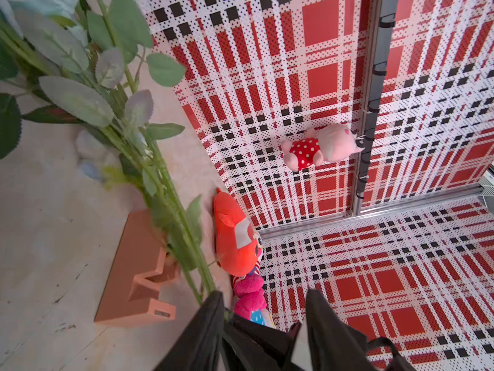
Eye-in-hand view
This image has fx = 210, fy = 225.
Query: Looking at this frame, should the TCP go left to align with the leaf at (73, 95)?
Result: yes
Query: Euclidean distance, fingertips → the bouquet?
Result: It's 8.6 inches.
Query: How far should the fingers shift up or down, in the wrist frame, to be in line with the leaf at (73, 95)?
Result: Moving 2.9 inches up aligns it.
Query: Tell me how much farther the gripper must advance to line up with the leaf at (73, 95).
Result: Roughly 4.0 inches ahead of the tips.
